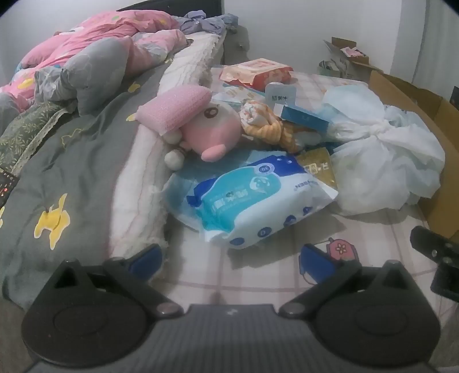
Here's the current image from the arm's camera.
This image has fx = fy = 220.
> Would a gripper entering from the left border of the photo reach the knotted white plastic bag @ x=381, y=161 sooner than one entering from the right border?
A) no
B) yes
A
> If you cropped rows off the top of the photo one at a time, which of the gold packet @ x=318, y=166 or the pink wipes pack @ x=255, y=71 would disappear first?
A) the gold packet
B) the pink wipes pack
B
> Between the knotted white plastic bag @ x=381, y=161 and the image centre, which has the larger pixel x-coordinate, the object or the centre?
A) the object
B) the centre
A
> To help a person at the camera spot the gold packet @ x=318, y=166, should I tell them it's right or left of the pink plush toy?
A) left
B) right
B
> Which side, right or left, should the arm veer to avoid clipping the gold packet @ x=318, y=166?
A) left
B) right
A
> Moving straight at a fixed speed, which of the pink wipes pack @ x=255, y=71 or the pink plush toy would take the camera more seconds to touch?
A) the pink wipes pack
B) the pink plush toy
A
